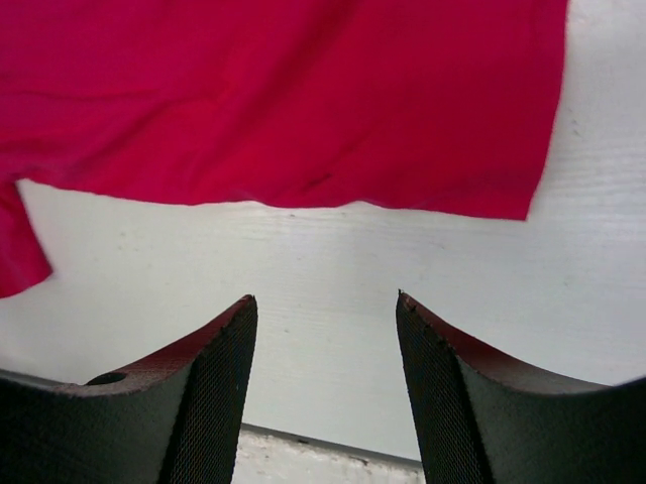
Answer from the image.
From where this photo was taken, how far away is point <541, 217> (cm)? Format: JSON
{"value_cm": 19.4}
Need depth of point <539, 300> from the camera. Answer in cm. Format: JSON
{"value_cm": 21.3}
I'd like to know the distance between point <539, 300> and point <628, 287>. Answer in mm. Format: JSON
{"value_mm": 40}
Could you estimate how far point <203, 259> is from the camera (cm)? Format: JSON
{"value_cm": 29.0}
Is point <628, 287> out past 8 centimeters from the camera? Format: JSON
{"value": true}
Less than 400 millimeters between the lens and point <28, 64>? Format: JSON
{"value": true}
